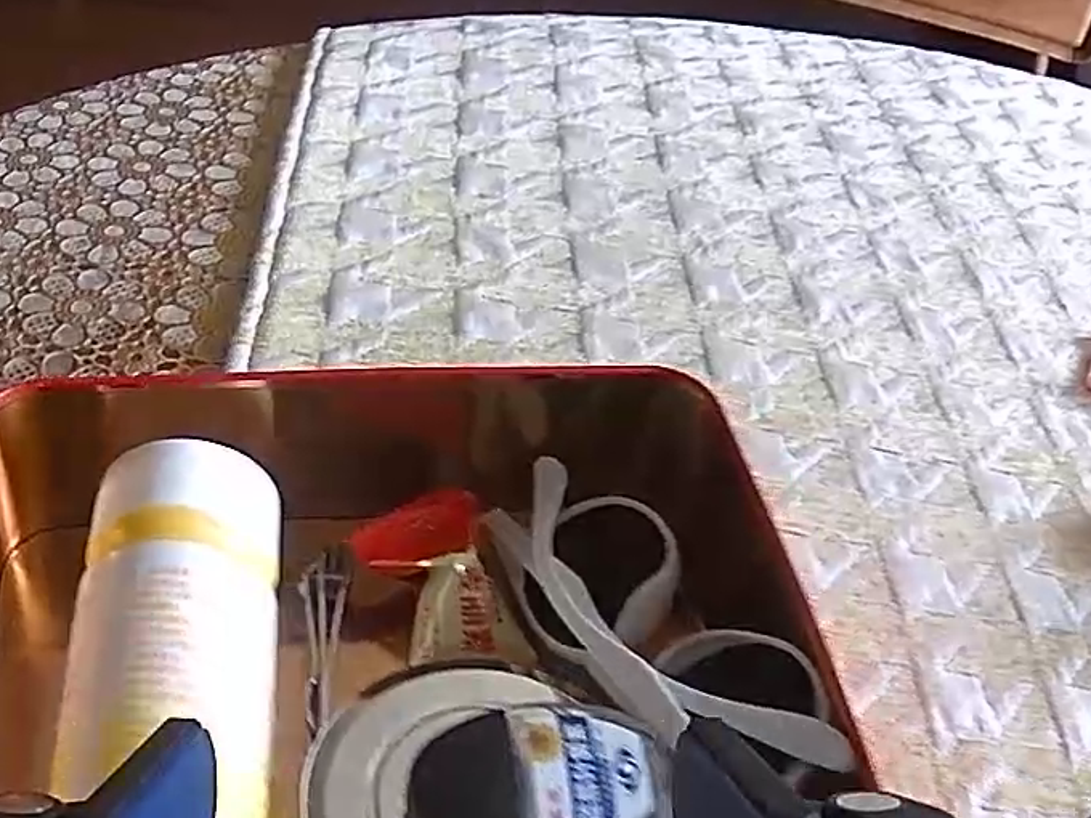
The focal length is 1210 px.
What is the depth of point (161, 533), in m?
0.258
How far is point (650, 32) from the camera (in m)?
0.583
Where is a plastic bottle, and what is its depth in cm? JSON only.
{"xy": [178, 615], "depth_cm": 24.6}
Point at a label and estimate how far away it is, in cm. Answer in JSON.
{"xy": [588, 765], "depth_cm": 23.0}
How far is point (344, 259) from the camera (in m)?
0.424
